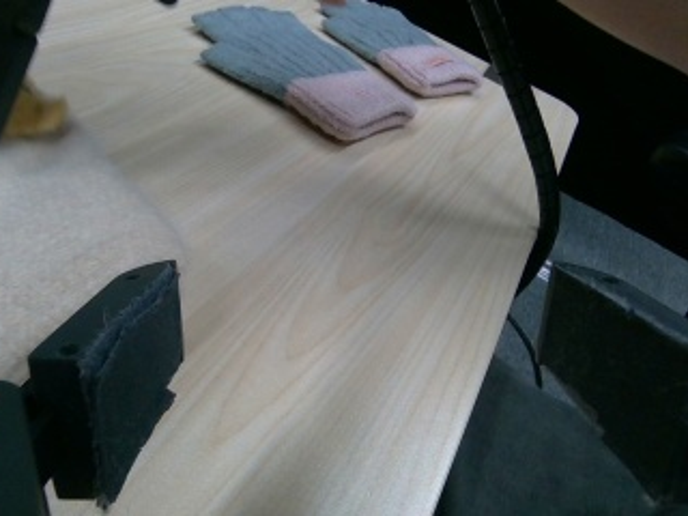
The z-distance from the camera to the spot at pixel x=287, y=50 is 31.6 cm.
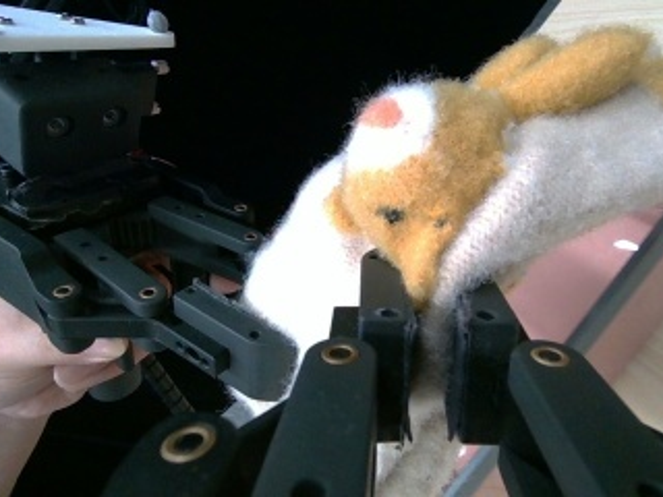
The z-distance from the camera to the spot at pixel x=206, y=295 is 14.2 cm.
